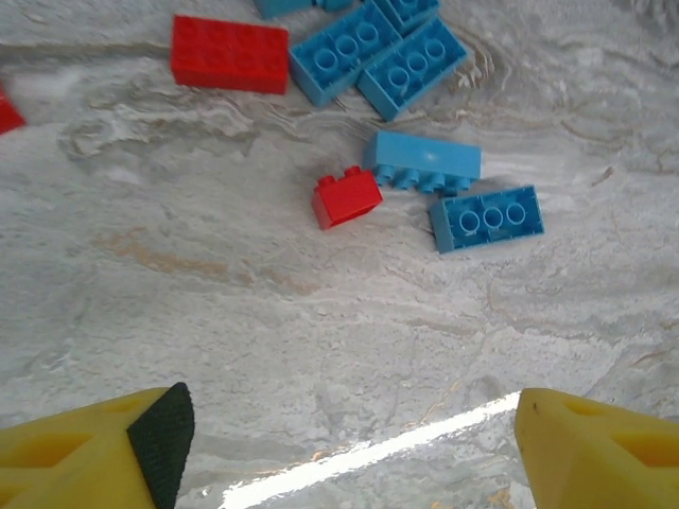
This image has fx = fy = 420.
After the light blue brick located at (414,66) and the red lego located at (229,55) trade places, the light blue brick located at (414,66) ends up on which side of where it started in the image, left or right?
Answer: left
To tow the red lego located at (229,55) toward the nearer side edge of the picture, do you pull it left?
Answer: yes
